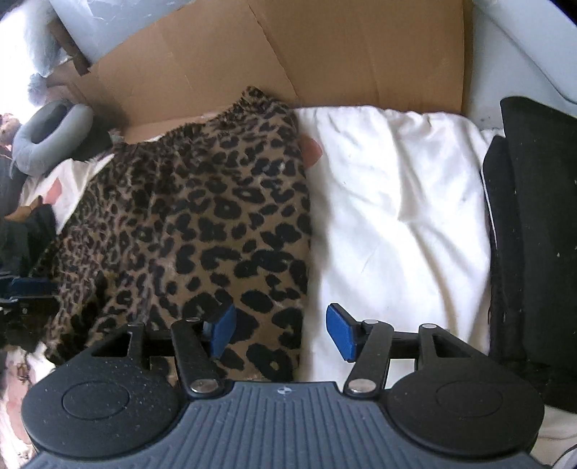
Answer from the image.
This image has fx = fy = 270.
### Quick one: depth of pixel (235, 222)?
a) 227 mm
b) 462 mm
a)

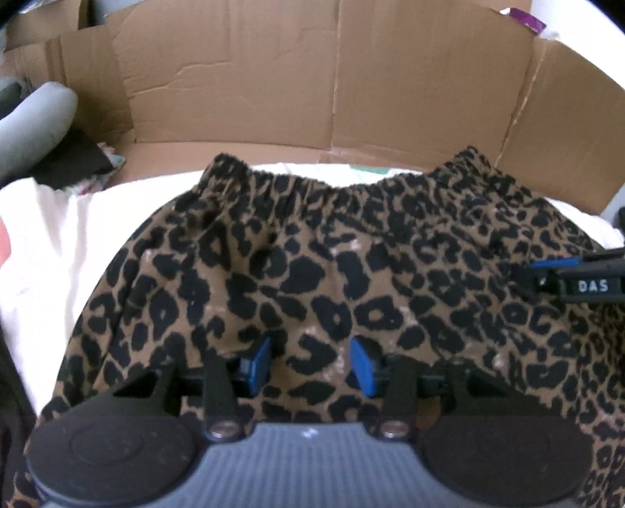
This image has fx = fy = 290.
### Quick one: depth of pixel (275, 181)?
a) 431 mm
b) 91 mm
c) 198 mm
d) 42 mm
c)

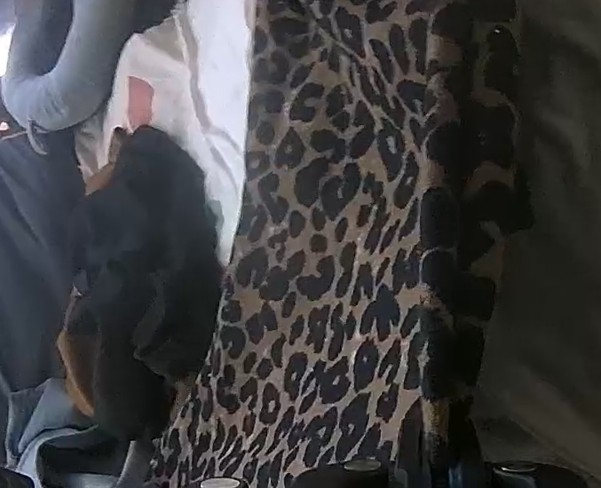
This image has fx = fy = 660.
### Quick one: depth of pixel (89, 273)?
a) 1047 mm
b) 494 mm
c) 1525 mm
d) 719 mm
d)

